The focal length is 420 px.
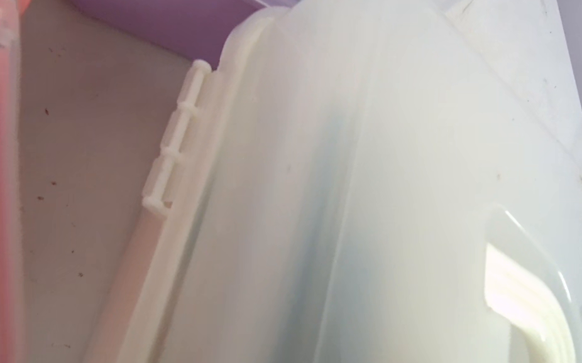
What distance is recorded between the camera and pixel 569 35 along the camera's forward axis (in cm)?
64.7

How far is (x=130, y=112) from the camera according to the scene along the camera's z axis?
0.641 ft

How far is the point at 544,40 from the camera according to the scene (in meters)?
0.534

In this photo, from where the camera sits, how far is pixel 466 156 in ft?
0.431

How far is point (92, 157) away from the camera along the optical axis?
0.182 meters

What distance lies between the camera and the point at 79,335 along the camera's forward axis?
0.166 meters

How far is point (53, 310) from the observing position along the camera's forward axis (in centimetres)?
16.2

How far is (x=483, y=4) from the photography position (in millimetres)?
448
